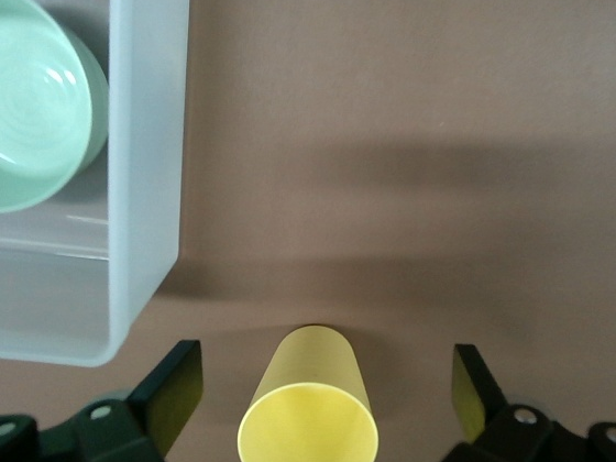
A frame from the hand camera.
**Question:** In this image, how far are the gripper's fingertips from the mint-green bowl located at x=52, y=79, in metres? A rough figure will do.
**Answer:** 0.24

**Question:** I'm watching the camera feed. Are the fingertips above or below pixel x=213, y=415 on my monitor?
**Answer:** above

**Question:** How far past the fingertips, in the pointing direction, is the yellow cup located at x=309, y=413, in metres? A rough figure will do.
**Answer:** 0.12

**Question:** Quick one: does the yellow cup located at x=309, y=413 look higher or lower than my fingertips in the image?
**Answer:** lower

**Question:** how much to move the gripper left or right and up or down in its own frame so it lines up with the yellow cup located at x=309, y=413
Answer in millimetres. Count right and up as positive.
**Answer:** -21, -90

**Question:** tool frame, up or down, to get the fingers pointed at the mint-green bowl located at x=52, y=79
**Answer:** up

